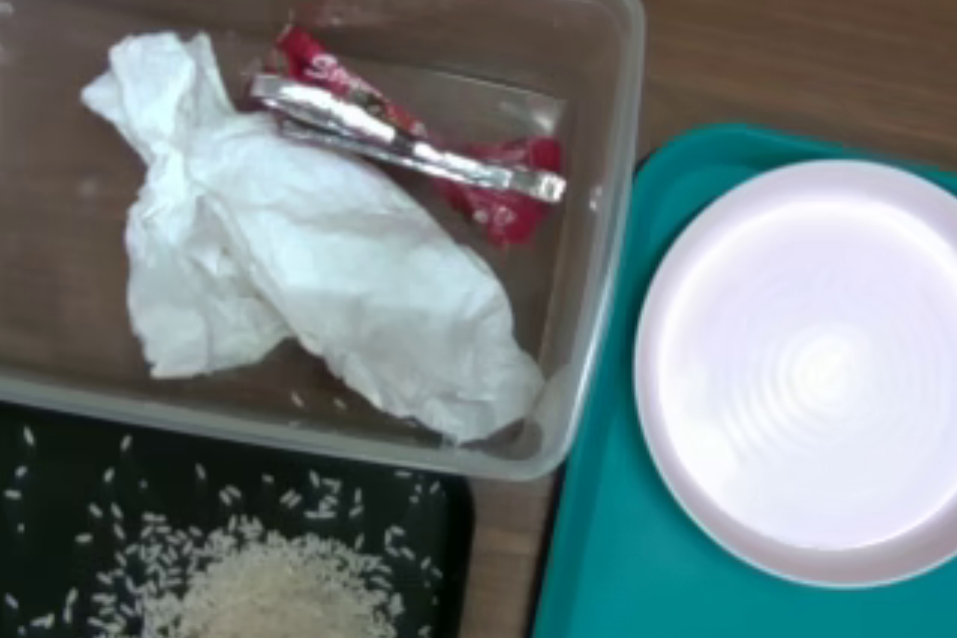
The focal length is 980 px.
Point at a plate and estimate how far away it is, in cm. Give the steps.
Location: (838, 344)
Opposite edges: (842, 161), (842, 585)
Size in the image = 585 - 161 = 424 px
Real size ≈ 18.7 cm
Distance from the camera = focal length · real size / size in the image = 980 · 18.7 / 424 = 43.2 cm
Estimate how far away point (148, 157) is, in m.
0.397
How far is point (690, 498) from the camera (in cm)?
42.8
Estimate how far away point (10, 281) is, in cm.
41.6
